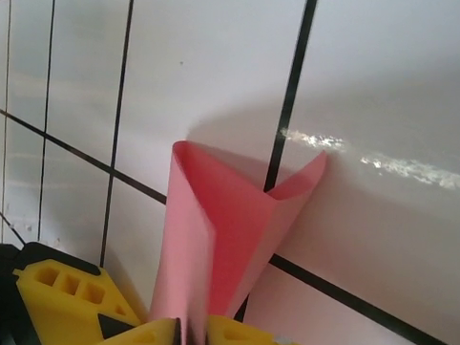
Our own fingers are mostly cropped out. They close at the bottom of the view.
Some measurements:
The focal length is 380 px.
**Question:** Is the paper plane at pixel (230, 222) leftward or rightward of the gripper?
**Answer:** right

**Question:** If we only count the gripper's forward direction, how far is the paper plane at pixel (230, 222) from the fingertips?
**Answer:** 0.044 m

